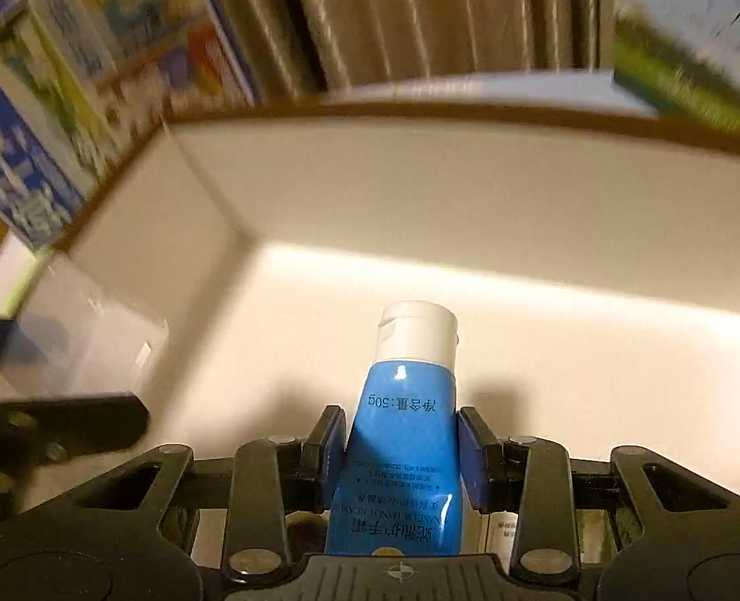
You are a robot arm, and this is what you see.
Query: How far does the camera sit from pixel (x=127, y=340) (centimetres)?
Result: 14.2 cm
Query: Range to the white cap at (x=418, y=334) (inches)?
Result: 5.8 in
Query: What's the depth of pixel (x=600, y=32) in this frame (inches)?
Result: 39.3 in
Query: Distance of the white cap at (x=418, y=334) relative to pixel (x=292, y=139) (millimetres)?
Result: 135 mm
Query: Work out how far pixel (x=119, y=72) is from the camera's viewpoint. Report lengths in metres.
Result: 0.331 m
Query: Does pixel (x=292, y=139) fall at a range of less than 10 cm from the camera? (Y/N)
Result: N
